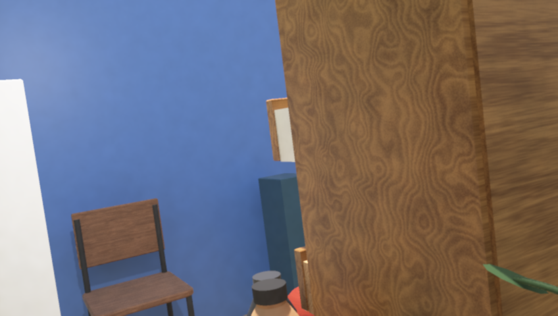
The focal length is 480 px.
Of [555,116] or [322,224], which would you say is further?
[322,224]

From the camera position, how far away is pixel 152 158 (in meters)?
2.733

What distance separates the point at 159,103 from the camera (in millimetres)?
2754

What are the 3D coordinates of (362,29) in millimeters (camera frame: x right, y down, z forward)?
(61, -93, 351)

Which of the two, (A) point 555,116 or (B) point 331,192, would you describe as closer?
(A) point 555,116

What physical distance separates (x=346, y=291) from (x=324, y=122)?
14.7 cm

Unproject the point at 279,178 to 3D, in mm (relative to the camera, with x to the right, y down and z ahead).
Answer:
(6, 118, 2742)

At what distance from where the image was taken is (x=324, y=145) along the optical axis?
412 millimetres

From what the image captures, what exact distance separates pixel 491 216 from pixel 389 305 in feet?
0.398

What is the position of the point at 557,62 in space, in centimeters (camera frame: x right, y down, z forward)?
(18.4, -6.3, 31.9)

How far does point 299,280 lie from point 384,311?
0.509ft

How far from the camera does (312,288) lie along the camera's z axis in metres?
0.463

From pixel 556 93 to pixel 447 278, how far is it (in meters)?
0.141

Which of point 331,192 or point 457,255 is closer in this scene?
point 457,255

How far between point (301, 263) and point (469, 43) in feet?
0.991

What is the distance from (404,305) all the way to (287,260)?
246.1cm

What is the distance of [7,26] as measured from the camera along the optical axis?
2386 mm

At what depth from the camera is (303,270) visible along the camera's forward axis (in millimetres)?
509

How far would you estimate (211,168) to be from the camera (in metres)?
2.907

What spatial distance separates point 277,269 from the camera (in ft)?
9.452

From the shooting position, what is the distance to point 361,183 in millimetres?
377
